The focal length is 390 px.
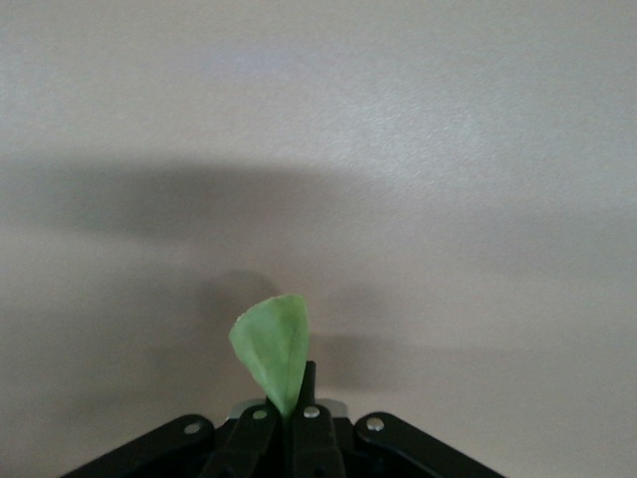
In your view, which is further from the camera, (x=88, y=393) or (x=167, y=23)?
(x=88, y=393)

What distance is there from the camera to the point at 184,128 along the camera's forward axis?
15.7 cm

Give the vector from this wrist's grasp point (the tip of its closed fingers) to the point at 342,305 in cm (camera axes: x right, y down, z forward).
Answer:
(2.1, -3.1, 1.0)

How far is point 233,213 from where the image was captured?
6.47 inches

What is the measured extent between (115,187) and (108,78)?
44 mm

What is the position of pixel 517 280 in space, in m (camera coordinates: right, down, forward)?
(0.089, 0.018, 0.174)

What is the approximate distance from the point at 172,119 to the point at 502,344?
0.581 ft

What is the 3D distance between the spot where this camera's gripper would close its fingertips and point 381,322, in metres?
0.05

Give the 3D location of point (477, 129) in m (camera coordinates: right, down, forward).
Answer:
(0.066, -0.047, 0.161)

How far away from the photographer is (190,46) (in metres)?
0.15

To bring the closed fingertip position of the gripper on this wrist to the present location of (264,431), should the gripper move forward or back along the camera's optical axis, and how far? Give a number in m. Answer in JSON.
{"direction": "back", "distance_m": 0.056}

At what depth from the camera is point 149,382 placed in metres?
0.18

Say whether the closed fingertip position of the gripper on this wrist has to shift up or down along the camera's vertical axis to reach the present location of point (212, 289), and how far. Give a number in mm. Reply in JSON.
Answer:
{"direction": "up", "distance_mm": 38}

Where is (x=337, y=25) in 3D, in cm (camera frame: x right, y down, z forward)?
(0.7, -8.6, 15.2)

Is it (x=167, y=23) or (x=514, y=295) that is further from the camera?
(x=514, y=295)

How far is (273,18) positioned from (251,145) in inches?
1.98

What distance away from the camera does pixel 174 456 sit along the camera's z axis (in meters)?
0.10

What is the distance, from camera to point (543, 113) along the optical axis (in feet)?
0.53

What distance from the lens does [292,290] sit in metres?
0.17

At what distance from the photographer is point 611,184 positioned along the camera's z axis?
0.550ft

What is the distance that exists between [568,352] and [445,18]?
16.0cm

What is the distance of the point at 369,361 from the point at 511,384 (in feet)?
0.23

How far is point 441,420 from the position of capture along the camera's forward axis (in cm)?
18.6

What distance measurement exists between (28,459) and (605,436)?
282 millimetres

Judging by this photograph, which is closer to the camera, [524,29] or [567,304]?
[524,29]
